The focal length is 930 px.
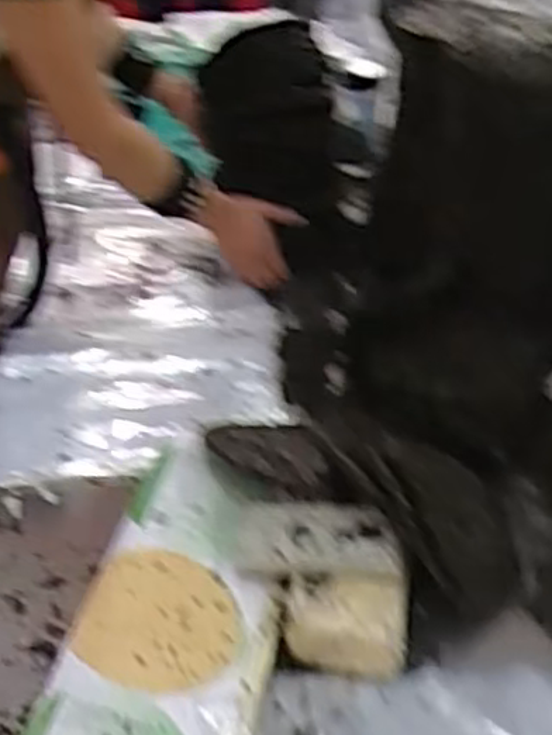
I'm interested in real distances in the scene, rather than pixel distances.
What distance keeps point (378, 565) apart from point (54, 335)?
56.6cm

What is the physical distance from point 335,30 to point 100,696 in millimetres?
1893

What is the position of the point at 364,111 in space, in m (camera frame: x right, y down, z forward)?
(0.160, -0.464, 1.732)

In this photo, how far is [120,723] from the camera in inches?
28.74

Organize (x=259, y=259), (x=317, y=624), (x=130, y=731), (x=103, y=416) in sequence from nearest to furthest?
1. (x=130, y=731)
2. (x=317, y=624)
3. (x=103, y=416)
4. (x=259, y=259)

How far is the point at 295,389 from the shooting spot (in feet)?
3.741

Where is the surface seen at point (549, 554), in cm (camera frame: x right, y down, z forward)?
(28.7, 19.6, 97.6)

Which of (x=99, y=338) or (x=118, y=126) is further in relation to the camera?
(x=99, y=338)

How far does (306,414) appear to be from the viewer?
1.116 meters

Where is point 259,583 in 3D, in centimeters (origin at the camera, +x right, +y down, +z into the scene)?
(-1.5, 20.4, 87.1)

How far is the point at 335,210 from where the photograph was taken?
4.973ft

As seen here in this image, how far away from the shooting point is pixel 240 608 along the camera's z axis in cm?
85.0

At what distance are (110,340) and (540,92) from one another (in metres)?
0.604

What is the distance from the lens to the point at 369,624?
0.819 metres

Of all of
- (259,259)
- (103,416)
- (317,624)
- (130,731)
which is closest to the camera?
(130,731)

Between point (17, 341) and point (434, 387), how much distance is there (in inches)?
20.81

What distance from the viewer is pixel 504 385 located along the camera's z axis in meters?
1.098

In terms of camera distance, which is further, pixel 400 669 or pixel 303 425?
pixel 303 425

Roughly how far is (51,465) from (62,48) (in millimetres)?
453

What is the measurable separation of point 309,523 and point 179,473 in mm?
158

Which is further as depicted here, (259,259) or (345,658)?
(259,259)

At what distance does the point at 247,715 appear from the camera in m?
0.774

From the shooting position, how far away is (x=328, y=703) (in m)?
0.811
